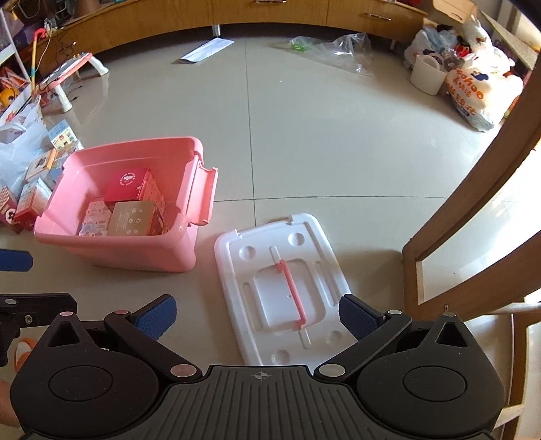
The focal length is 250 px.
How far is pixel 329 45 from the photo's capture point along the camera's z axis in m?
0.84

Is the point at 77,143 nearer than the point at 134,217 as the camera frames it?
No

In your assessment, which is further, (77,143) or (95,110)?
(95,110)

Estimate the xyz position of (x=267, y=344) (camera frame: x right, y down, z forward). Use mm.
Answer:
(15, 158, 354)

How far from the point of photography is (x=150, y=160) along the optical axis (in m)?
0.39

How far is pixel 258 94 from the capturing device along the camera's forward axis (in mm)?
682

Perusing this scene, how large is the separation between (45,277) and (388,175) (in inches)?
32.44

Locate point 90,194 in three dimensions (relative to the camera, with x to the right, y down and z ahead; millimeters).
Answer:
(-336, -86, 429)

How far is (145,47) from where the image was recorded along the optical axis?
99.1 cm

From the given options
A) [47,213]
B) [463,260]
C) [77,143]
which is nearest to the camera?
[47,213]

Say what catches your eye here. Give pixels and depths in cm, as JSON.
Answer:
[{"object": "white basket", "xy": [428, 76], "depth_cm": 69.8}, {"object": "white lid", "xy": [267, 281], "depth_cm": 40.2}]

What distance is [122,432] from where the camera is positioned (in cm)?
3.4

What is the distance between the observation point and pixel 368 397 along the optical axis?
0.05 metres

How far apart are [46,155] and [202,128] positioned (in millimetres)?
451

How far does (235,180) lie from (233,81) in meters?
0.45

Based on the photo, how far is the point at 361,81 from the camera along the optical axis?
2.463 feet

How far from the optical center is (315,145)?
568 millimetres

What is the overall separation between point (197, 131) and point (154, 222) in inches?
13.48
